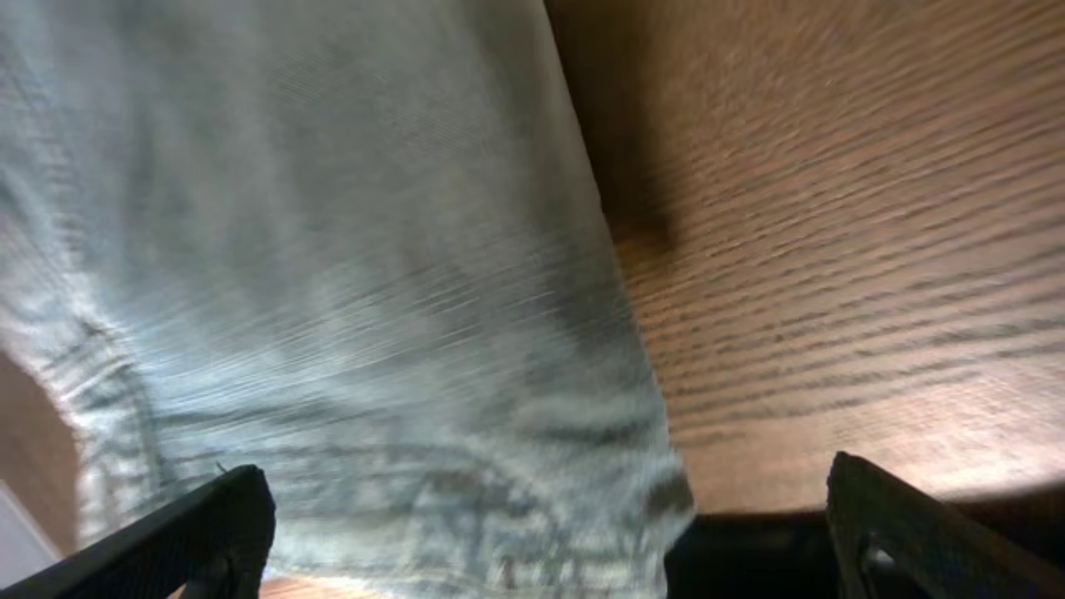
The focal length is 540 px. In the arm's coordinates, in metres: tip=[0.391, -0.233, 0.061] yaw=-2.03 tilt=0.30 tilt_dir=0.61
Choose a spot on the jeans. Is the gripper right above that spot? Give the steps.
Jeans: pixel (335, 283)
Where the gripper would land: (589, 353)
Error right in the image ≈ -0.084 m
Error up in the image ≈ 0.015 m
Image right, in the arm's axes = (cos(yaw), sin(yaw)) = (cos(-2.03), sin(-2.03)) = (-0.443, -0.896)
Image up, in the arm's axes = (-sin(yaw), cos(yaw)) = (0.896, -0.443)
Move = error right * image right + error up * image up = -0.084 * (-0.443, -0.896) + 0.015 * (0.896, -0.443) = (0.051, 0.069) m
Goal = tip + move = (0.391, -0.233) + (0.051, 0.069) = (0.442, -0.164) m
Distance to move = sqrt(0.051^2 + 0.069^2) = 0.086 m
Lined up (within 0.02 m)? 0.086 >= 0.02, so no
